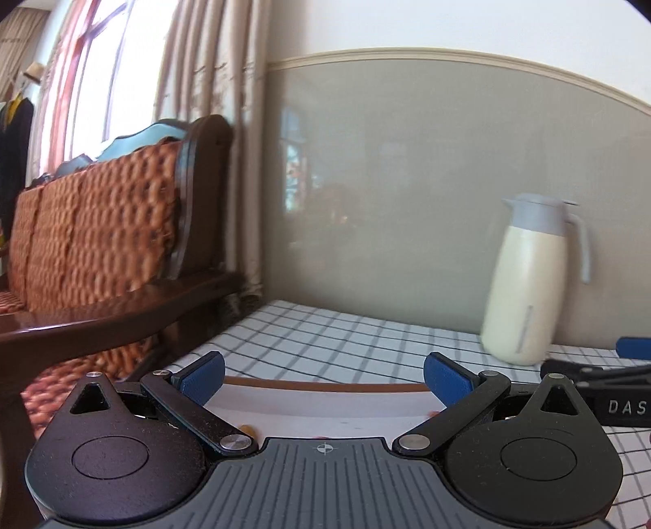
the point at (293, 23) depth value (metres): 0.56
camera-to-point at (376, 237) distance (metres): 0.60
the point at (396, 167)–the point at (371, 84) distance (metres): 0.19
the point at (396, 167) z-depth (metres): 0.56
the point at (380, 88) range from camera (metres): 0.53
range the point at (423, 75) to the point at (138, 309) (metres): 0.66
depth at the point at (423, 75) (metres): 0.49
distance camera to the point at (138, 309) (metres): 0.38
